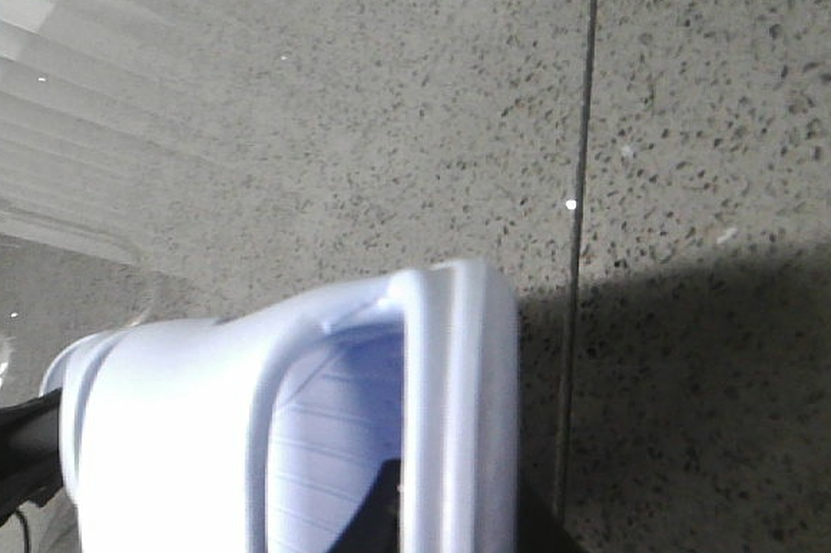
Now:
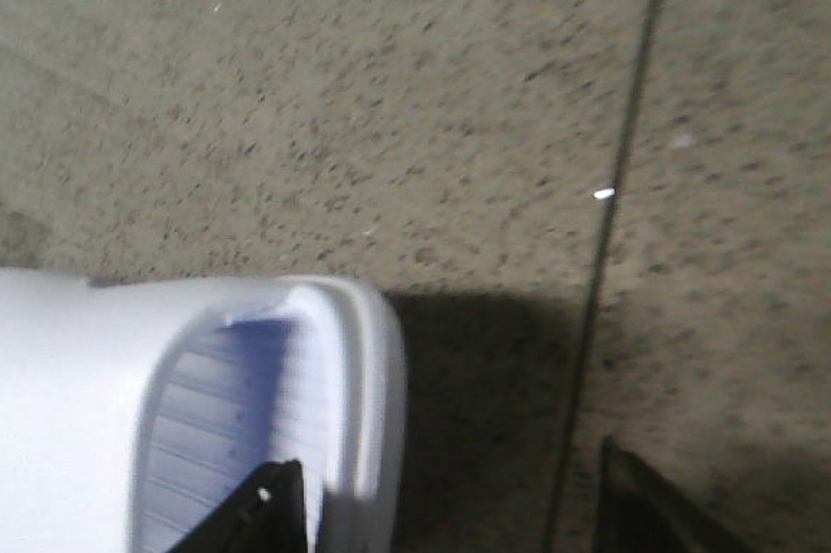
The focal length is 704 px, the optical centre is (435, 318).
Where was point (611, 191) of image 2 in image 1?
[577, 201]
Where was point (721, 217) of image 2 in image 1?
[663, 212]
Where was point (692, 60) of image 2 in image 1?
[628, 78]
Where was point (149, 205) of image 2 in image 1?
[237, 266]
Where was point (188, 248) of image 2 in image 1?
[270, 298]
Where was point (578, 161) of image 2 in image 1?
[549, 180]
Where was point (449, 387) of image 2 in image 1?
hidden
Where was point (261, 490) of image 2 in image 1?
on the gripper
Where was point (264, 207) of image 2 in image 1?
[319, 251]
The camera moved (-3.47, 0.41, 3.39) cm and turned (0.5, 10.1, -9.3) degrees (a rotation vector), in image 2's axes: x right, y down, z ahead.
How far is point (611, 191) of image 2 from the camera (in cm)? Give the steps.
Same point in image 1: (577, 201)
Lens distortion: small
With the camera's turn undone = (577, 201) rotated by (-0.5, -10.1, 9.3) degrees = (467, 224)
Disparity in x = 467 − 611 = -144 px
Pixels from centre = 467 − 435 = 32 px
Depth = (focal length × move right − pixels from centre × move ahead) ÷ disparity = (704 × (-3.47) − 32 × 3.39) ÷ (-144) = (-2442.88 − 108.48) ÷ (-144) = -2551.36 ÷ (-144) = 17.7 cm
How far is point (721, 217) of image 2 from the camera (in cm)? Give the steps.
Same point in image 1: (663, 212)
Lens distortion: small
With the camera's turn undone = (663, 212) rotated by (-0.5, -10.1, 9.3) degrees = (545, 249)
Disparity in x = 545 − 721 = -176 px
Pixels from centre = 545 − 435 = 110 px
Depth = (focal length × move right − pixels from centre × move ahead) ÷ disparity = (704 × (-3.47) − 110 × 3.39) ÷ (-176) = (-2442.88 − 372.9) ÷ (-176) = -2815.78 ÷ (-176) = 16.0 cm
